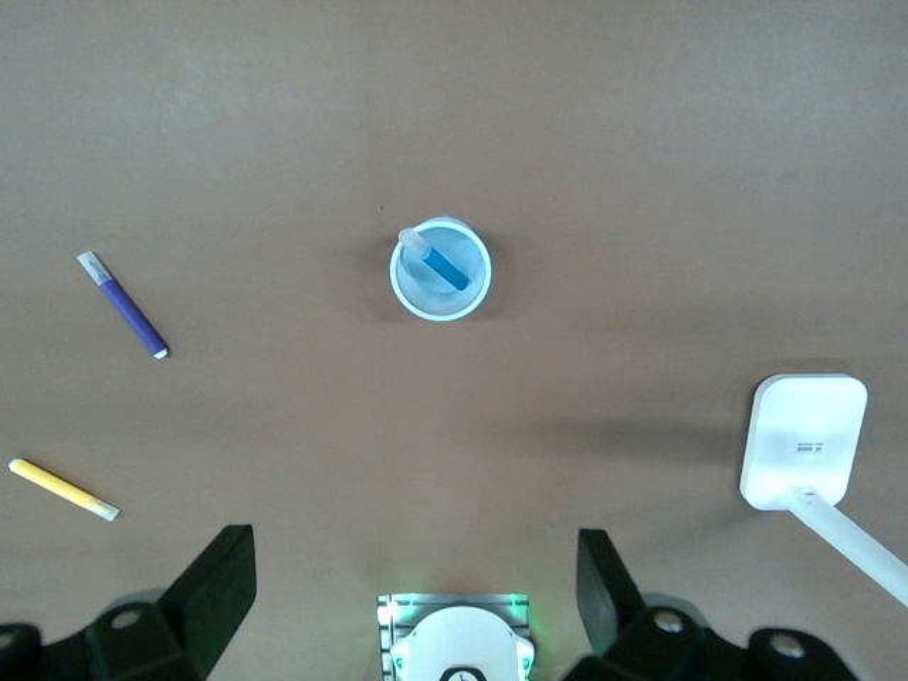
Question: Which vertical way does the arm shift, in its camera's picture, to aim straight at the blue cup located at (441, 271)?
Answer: up

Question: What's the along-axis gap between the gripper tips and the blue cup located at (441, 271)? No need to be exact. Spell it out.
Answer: thirty-nine centimetres

